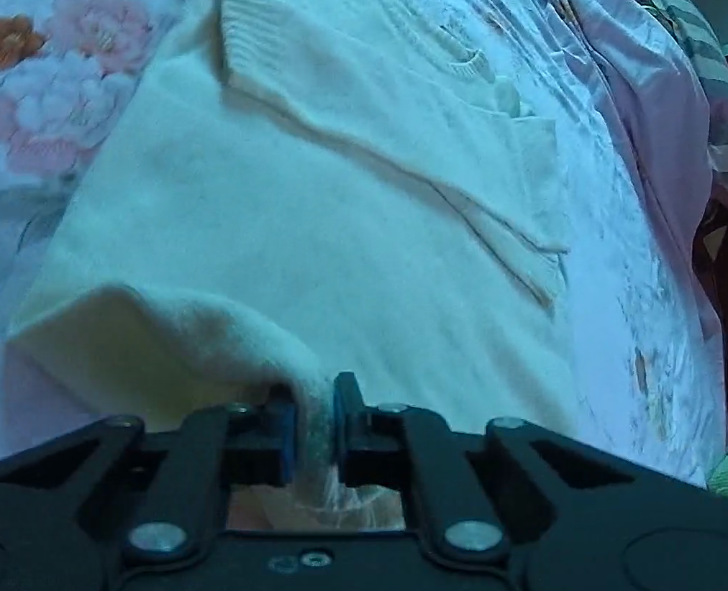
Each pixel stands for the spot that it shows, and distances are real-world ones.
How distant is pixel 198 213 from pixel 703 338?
3.405 feet

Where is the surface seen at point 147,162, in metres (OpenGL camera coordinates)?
(-0.087, 0.054, -0.200)

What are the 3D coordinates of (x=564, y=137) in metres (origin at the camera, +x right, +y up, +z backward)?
(0.257, 0.194, -0.624)

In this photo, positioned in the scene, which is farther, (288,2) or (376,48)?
(376,48)

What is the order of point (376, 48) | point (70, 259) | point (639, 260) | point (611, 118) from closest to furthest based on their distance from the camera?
point (70, 259), point (376, 48), point (639, 260), point (611, 118)

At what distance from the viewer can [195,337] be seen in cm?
14.1

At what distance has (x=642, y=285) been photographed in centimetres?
69.8

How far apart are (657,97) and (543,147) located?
53.9 cm

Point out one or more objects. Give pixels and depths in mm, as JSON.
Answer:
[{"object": "sweater", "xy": [303, 201], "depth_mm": 259}]

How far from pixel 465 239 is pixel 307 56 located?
16.1cm

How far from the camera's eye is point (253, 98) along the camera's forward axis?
25.6 centimetres

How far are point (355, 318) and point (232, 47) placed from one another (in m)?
0.15

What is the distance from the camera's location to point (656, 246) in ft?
2.79

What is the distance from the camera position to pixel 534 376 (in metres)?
0.38

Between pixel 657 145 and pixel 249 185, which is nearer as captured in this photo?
pixel 249 185

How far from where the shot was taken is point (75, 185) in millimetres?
177

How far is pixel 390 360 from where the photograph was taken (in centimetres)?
27.0

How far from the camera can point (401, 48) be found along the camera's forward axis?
0.39m
